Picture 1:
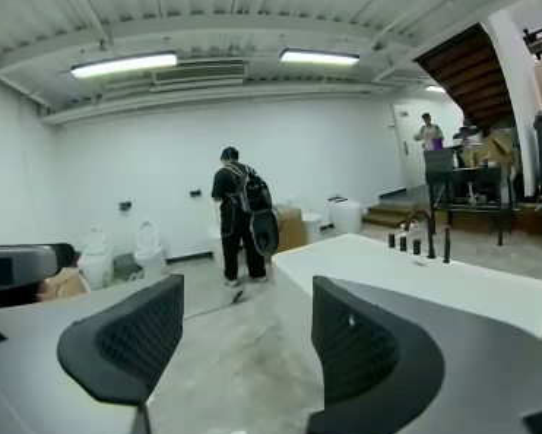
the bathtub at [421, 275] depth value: 1.09 m
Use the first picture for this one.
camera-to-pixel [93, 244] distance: 2.60 m
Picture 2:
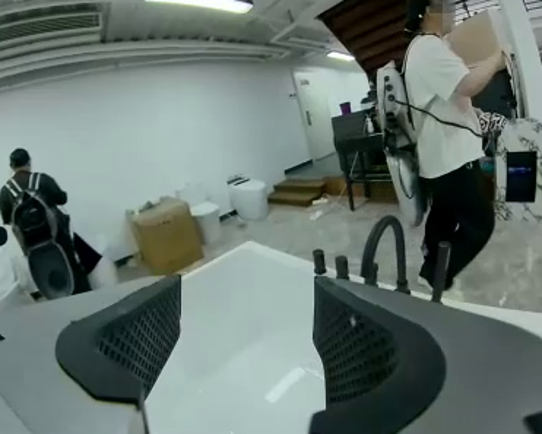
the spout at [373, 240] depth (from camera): 0.47 m
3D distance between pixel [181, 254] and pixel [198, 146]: 1.63 m
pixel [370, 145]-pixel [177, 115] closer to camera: pixel [370, 145]
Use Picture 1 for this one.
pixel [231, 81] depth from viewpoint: 2.75 m
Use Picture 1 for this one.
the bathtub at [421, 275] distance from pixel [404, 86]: 5.01 m
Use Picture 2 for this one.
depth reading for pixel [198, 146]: 2.97 m
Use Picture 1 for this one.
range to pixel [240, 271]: 2.85 m
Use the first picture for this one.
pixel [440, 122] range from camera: 5.14 m
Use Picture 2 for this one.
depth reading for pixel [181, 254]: 2.18 m
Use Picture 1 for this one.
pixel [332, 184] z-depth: 4.16 m
